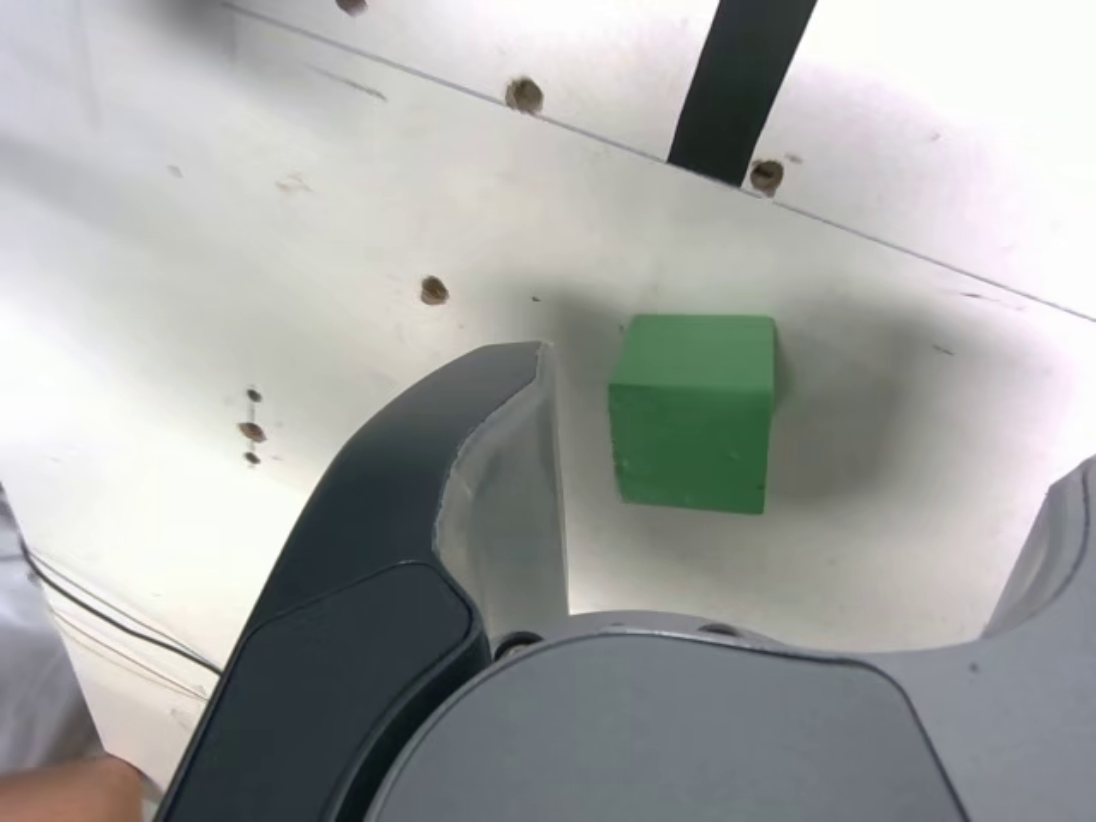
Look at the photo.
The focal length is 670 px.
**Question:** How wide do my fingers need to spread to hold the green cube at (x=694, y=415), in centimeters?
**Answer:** ~4.0 cm

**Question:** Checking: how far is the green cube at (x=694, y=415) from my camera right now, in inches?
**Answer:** ~6.5 in

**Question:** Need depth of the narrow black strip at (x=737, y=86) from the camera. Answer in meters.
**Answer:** ~0.156 m

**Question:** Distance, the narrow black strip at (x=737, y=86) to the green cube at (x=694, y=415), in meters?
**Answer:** ~0.078 m

